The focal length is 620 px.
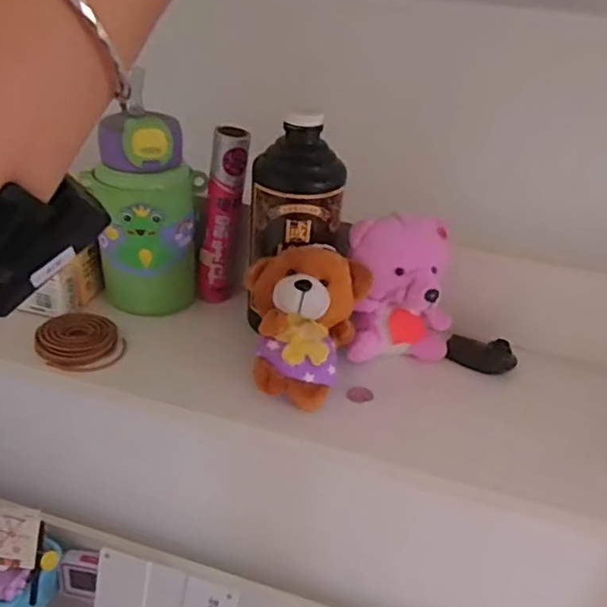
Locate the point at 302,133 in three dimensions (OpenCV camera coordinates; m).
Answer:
(-0.003, -0.121, 0.472)

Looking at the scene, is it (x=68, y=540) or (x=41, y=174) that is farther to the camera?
(x=68, y=540)

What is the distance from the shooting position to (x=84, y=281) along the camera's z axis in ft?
1.791

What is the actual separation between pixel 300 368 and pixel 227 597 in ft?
1.508

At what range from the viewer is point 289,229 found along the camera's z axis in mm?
479

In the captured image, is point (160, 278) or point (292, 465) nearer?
point (160, 278)

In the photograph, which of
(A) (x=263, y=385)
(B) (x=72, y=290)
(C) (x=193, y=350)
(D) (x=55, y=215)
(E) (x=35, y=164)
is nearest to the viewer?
(E) (x=35, y=164)

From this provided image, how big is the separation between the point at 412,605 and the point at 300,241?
0.570 m

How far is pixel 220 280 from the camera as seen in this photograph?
1.858 ft

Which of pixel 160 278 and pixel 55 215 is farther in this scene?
pixel 160 278

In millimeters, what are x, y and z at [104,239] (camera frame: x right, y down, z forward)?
(-165, -51, 514)

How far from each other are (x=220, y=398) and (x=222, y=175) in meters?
0.339

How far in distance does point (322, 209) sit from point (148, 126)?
0.144 meters

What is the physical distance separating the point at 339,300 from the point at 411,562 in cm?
47.5

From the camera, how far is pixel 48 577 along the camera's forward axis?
33.16 inches

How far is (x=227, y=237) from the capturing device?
0.551 meters

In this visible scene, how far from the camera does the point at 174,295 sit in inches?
22.07

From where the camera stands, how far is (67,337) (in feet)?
1.632

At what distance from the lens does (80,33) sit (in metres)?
0.213

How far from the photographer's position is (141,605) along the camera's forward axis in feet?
2.617

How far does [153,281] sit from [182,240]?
0.146ft

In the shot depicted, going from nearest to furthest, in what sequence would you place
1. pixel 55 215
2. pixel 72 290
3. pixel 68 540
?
pixel 55 215 < pixel 72 290 < pixel 68 540

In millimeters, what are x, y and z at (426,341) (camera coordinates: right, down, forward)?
(99, 33, 521)
